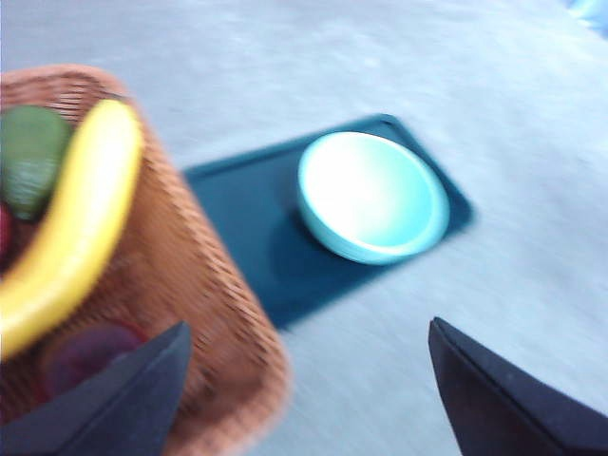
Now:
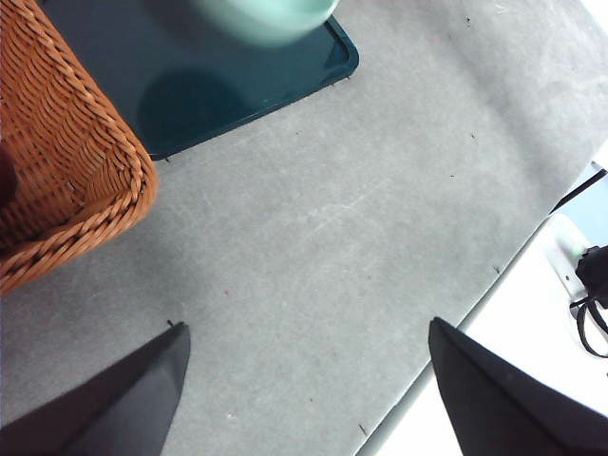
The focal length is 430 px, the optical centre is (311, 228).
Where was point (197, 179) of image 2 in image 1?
[318, 352]
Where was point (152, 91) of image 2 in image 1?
[279, 262]
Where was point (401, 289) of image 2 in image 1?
out of view
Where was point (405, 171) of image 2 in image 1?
[535, 334]
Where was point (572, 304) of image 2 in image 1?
out of view
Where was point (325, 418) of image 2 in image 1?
out of view
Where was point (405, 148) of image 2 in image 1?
[532, 307]
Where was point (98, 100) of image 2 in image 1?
[240, 292]
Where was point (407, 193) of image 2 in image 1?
[541, 361]
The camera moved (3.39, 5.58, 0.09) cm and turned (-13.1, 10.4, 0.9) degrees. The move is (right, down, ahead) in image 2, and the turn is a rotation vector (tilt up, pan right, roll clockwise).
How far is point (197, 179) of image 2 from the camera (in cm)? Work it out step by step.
Same point in image 1: (318, 352)
Lens distortion: small
Corrected for the turn = (318, 352) rotated by (13.1, -10.4, -0.9) degrees = (241, 252)
Parallax in y = 252 - 179 = 73 px
Pixels from centre = 252 - 228 = 24 px
Depth = (focal length * move down - pixels from centre * move ahead) / parallax = (430 * 5.58 - 24 * 0.09) / 73 = (2399.4 - 2.16) / 73 = 2397.24 / 73 = 32.8 cm
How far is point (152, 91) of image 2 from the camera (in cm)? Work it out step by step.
Same point in image 1: (279, 262)
Lens distortion: small
Corrected for the turn = (279, 262) rotated by (13.1, -10.4, -0.9) degrees = (197, 164)
Parallax in y = 164 - 91 = 73 px
Pixels from centre = 164 - 228 = -64 px
Depth = (focal length * move down - pixels from centre * move ahead) / parallax = (430 * 5.58 - (-64) * 0.09) / 73 = (2399.4 - (-5.76)) / 73 = 2405.16 / 73 = 32.9 cm
